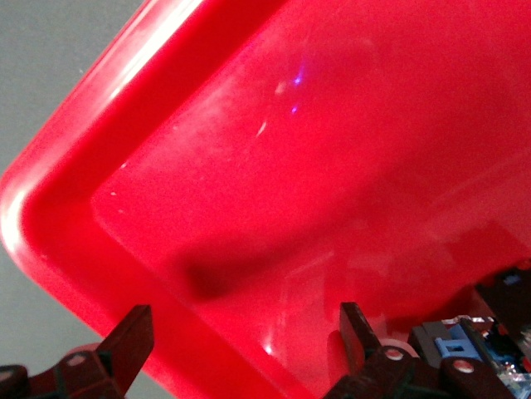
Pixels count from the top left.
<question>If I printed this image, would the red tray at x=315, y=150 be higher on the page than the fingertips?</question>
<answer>yes</answer>
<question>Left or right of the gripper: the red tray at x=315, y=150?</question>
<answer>right</answer>
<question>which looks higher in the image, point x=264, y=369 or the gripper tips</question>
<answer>the gripper tips</answer>
